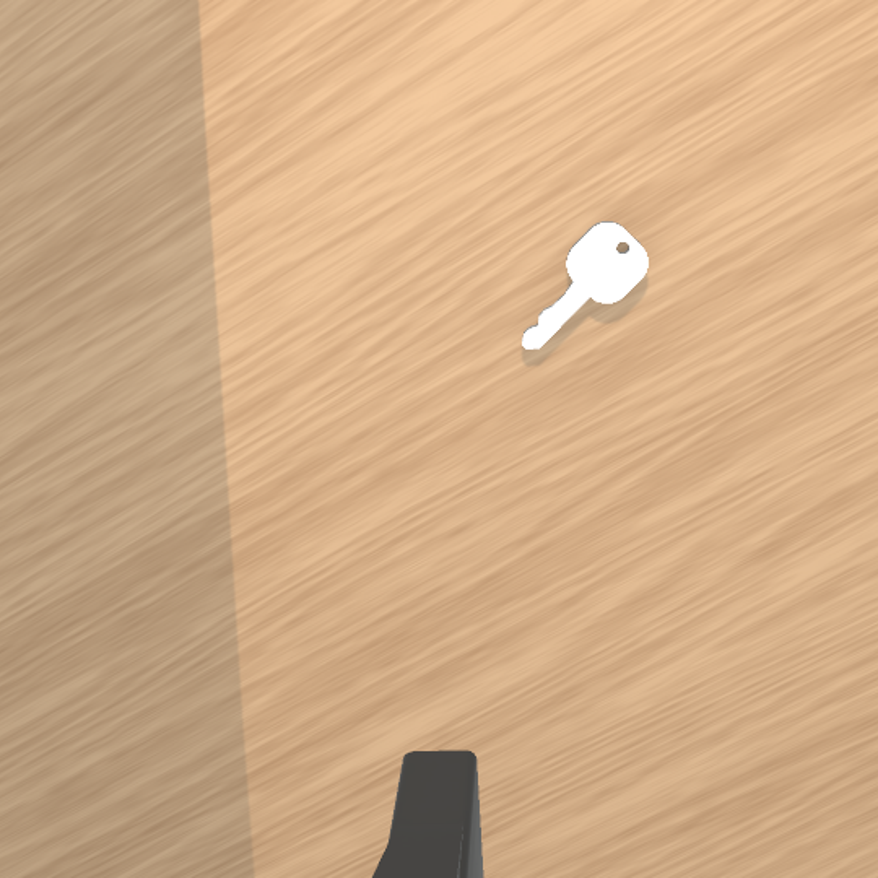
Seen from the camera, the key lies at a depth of 34.2 centimeters.
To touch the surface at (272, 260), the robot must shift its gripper 10.3 centimeters to the left, 1.0 centimeters up and 24.7 centimeters forward.
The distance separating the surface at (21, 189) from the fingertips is 30.6 centimeters.
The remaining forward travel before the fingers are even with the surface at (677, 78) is 24.7 centimeters.
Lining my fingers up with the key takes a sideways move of 0.4 centimeters to the left.
